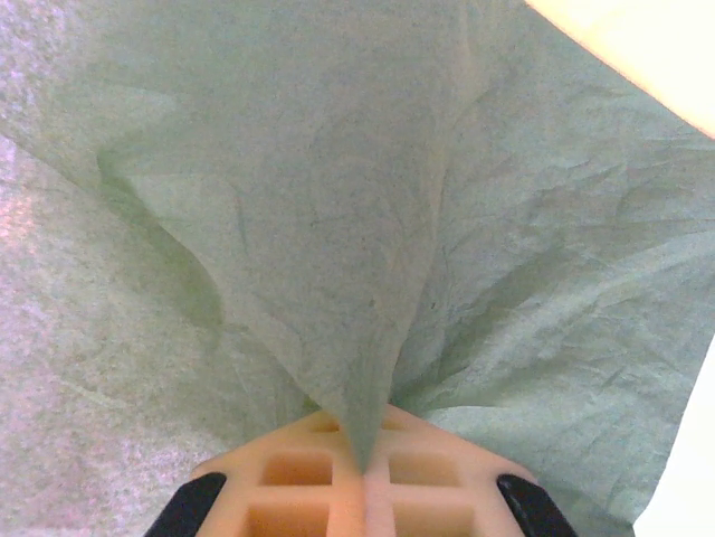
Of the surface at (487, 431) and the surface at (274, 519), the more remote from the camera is the surface at (487, 431).
